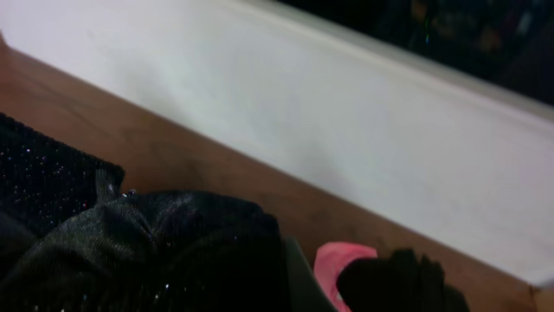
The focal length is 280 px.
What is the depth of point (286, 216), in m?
0.670
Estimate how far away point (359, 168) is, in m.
0.666
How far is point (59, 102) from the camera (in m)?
0.750
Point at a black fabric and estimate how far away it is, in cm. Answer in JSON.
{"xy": [395, 284], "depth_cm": 51.8}
